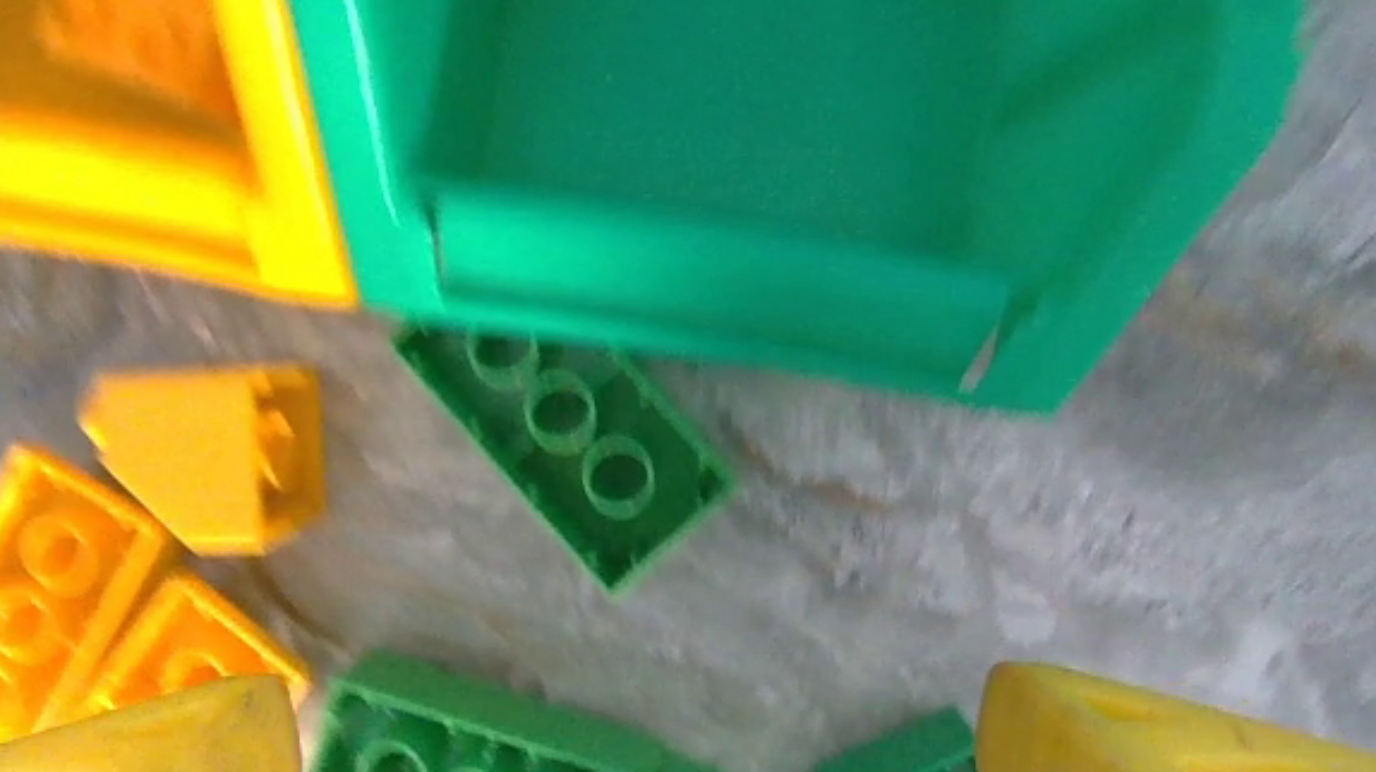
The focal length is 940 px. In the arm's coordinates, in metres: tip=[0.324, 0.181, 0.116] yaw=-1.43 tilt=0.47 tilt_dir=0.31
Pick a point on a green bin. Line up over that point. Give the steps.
Green bin: at (818, 49)
Where the gripper would land: (673, 563)
Gap right in the image ≈ 0.029 m
Gap up in the image ≈ 0.099 m
Image right, in the arm's axes = (cos(yaw), sin(yaw)) = (cos(-1.43), sin(-1.43)) = (0.140, -0.990)
Image up, in the arm's axes = (-sin(yaw), cos(yaw)) = (0.990, 0.140)
Move = gap right * image right + gap up * image up = 0.029 * (0.140, -0.990) + 0.099 * (0.990, 0.140) = (0.102, -0.015) m
New position = tip + move = (0.324, 0.181) + (0.102, -0.015) = (0.426, 0.166) m
Length of the move = sqrt(0.102^2 + (-0.015)^2) = 0.103 m
Lined up before the move (within 0.02 m)? 0.103 >= 0.02, so no
